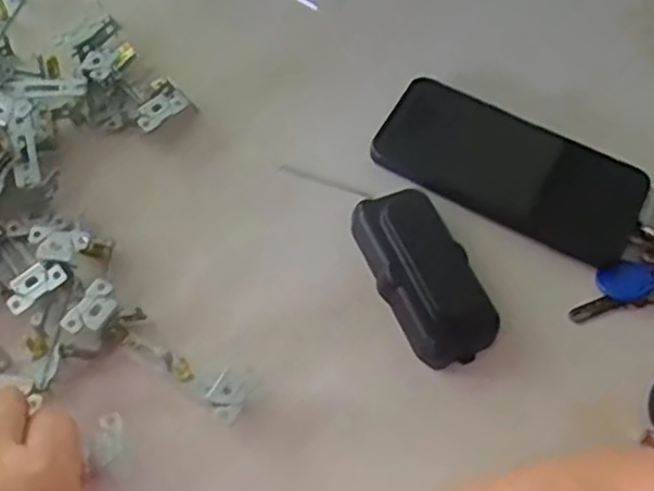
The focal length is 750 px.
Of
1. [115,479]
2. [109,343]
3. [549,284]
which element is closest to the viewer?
[115,479]

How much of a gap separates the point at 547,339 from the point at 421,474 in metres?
0.107

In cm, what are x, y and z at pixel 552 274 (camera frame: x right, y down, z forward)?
(13.6, 1.7, 45.5)

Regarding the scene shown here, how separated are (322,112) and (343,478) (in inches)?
8.81

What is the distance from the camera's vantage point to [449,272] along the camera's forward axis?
42.8 cm

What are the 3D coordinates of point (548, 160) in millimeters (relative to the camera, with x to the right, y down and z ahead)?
(142, -55, 488)

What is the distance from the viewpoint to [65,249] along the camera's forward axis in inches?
16.11

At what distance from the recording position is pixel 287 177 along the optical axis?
0.479 meters

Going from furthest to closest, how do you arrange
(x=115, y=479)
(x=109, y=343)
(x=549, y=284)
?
(x=549, y=284) → (x=109, y=343) → (x=115, y=479)

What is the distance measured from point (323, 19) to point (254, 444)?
259 millimetres

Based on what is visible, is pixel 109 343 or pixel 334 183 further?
pixel 334 183

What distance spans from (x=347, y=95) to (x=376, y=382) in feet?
0.602

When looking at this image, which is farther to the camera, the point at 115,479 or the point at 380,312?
the point at 380,312

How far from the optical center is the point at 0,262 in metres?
0.424

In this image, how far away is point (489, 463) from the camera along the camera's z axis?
400mm

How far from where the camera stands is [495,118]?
0.504 meters

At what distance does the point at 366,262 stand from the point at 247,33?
0.551 feet

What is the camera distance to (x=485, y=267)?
17.36 inches

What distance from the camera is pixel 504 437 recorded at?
405 mm

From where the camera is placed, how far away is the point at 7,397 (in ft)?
1.039

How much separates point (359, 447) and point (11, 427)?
0.602 ft

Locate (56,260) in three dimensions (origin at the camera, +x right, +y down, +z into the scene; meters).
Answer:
(-0.148, 0.008, 0.406)

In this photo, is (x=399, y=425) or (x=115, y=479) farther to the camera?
(x=399, y=425)
